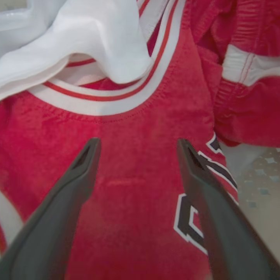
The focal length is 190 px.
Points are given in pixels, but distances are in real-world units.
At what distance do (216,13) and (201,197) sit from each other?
0.128 meters

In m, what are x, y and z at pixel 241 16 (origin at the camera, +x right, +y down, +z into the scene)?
(0.066, -0.080, 0.121)

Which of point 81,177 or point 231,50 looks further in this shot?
point 231,50

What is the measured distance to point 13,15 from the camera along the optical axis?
11.4 cm

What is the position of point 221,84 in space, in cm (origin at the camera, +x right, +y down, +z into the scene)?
(6.0, -4.1, 14.1)

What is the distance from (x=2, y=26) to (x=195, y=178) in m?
0.147

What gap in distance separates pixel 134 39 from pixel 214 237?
132mm

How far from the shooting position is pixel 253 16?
0.384 feet

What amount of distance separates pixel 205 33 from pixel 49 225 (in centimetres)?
15.4

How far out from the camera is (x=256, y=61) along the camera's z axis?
0.128 meters

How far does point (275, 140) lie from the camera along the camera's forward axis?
12.7 centimetres

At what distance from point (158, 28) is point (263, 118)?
10.1cm

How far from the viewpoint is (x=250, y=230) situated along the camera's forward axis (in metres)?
0.063

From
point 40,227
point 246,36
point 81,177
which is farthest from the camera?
point 246,36

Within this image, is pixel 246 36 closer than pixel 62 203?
No

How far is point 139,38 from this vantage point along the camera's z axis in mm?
137

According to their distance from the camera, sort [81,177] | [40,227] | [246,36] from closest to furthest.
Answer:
[40,227]
[81,177]
[246,36]

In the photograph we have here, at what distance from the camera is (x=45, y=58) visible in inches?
4.75

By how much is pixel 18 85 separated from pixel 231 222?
0.441ft

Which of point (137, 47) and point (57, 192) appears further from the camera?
point (137, 47)

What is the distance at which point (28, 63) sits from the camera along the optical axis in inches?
4.63

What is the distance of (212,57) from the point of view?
14.0 cm

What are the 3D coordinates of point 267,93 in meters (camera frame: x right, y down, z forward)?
(0.086, -0.032, 0.129)
